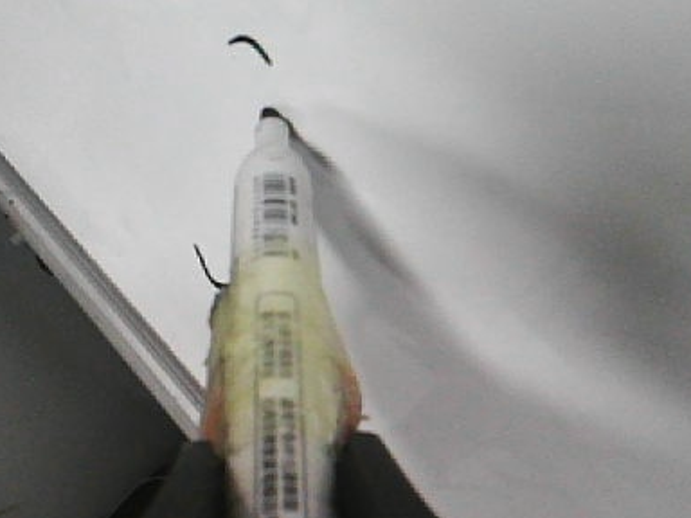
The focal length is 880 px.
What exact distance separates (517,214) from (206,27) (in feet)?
0.270

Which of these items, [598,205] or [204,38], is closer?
[598,205]

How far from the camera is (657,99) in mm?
125

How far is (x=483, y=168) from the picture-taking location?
0.152 meters

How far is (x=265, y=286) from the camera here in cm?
12.7

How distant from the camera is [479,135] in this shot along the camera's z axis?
0.492 ft

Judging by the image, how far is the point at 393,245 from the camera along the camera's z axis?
0.175 meters

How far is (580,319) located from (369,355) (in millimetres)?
58

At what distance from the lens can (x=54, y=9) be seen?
9.08 inches

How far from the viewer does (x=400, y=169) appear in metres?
0.166

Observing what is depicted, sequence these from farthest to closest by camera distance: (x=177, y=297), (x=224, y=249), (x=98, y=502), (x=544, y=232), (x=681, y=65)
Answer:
(x=98, y=502), (x=177, y=297), (x=224, y=249), (x=544, y=232), (x=681, y=65)

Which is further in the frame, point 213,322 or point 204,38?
point 204,38

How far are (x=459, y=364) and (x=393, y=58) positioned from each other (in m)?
0.061

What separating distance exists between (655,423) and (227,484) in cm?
7.8

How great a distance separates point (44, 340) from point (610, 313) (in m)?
1.226

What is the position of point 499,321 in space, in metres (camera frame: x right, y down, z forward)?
(0.028, 0.011, 0.164)

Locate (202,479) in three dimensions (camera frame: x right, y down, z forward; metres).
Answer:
(-0.016, 0.025, 0.099)

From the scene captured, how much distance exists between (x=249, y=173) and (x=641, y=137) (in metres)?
0.061

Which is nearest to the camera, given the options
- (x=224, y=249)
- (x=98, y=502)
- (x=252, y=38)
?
(x=252, y=38)

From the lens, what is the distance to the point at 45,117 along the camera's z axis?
25.9 centimetres

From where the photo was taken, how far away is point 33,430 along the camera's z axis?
123.8 cm

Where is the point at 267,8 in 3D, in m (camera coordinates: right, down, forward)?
(-0.015, -0.049, 0.174)

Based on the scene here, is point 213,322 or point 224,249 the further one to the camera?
point 224,249
